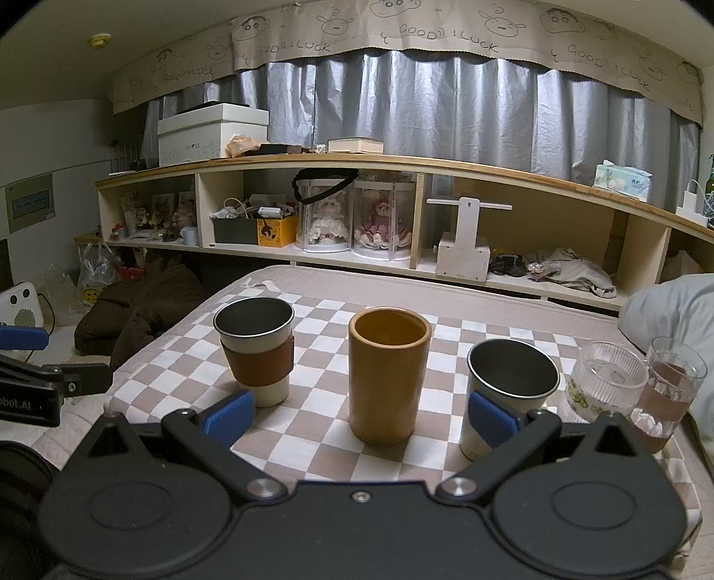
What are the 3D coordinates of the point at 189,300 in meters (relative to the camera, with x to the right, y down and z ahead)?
(-0.462, -0.026, 0.800)

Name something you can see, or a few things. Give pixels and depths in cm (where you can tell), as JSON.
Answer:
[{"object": "grey pillow", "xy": [673, 307]}, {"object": "white metal cup", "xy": [511, 383], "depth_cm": 29.5}, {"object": "brown sleeve", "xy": [260, 367], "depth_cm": 31.9}, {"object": "long wooden shelf", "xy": [401, 263], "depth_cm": 88.3}, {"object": "tall tan cup", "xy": [388, 379], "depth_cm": 27.3}]

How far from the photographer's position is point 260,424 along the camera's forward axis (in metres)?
0.328

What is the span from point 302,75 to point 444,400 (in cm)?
121.5

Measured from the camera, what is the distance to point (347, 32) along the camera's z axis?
0.850m

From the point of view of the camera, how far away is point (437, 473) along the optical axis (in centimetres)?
28.0

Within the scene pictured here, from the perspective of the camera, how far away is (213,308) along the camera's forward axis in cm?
55.0

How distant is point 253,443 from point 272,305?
0.150 meters

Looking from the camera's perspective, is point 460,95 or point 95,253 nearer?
point 460,95

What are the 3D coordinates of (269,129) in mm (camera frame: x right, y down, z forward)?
(-347, -666, 1066)

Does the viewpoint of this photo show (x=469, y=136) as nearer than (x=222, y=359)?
No

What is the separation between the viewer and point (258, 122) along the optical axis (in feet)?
3.195

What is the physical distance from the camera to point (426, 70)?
2.911 ft

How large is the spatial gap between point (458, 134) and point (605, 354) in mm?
927

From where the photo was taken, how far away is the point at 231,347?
307 mm

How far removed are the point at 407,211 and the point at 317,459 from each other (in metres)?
0.730

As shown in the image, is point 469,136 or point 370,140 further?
point 469,136

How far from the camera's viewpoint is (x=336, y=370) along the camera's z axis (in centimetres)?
41.8
